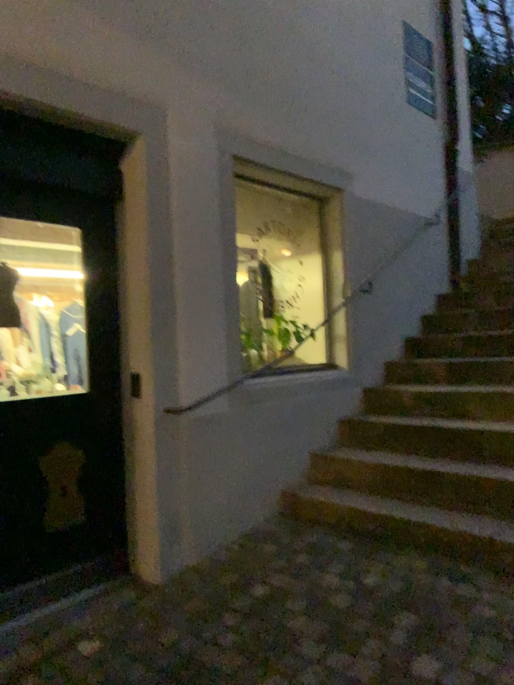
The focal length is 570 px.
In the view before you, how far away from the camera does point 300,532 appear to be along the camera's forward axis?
3053 millimetres

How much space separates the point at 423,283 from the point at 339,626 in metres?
3.20

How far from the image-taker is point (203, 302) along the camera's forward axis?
9.51 ft

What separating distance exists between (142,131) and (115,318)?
900 mm

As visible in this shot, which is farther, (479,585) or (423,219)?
(423,219)

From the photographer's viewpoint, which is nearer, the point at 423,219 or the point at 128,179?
the point at 128,179

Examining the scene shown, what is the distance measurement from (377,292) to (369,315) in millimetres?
212

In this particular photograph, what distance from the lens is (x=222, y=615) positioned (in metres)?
2.37

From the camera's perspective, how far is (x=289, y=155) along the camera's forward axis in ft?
11.5

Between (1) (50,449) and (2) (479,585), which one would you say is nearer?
(2) (479,585)

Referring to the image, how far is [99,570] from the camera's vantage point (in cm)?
264

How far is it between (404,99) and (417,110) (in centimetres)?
30

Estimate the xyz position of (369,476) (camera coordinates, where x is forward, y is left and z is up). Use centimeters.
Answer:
(328, -65, -81)

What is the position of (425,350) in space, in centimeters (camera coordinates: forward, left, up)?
(445, -133, -12)

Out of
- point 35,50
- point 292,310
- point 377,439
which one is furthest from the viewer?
point 292,310

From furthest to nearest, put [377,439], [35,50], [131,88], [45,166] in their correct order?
[377,439] → [131,88] → [45,166] → [35,50]

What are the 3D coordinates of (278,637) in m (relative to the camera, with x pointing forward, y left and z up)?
(2.16, -0.09, -1.14)

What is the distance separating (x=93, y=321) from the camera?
2.77 metres

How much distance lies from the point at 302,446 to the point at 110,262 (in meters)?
1.61

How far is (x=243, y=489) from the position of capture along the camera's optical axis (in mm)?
3072

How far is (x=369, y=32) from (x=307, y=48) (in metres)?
0.91

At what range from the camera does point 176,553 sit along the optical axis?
2.73 meters

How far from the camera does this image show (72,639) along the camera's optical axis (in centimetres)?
229
